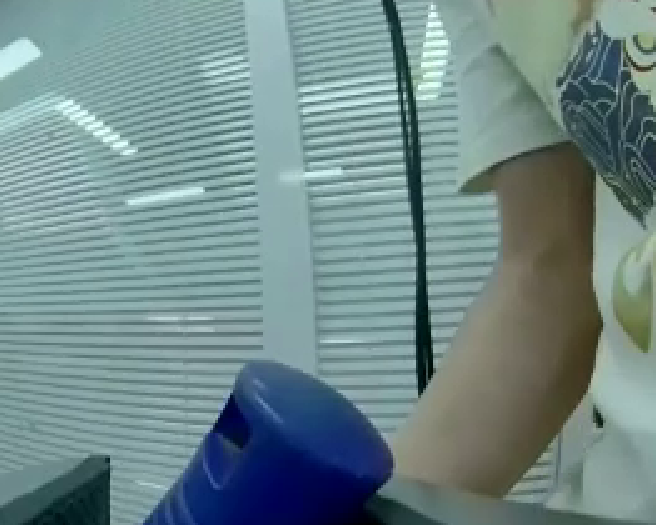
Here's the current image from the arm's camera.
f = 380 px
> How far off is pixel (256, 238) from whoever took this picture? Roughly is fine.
approx. 71 centimeters
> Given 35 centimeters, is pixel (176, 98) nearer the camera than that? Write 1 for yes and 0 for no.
0
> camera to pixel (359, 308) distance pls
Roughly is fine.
approx. 68 centimeters
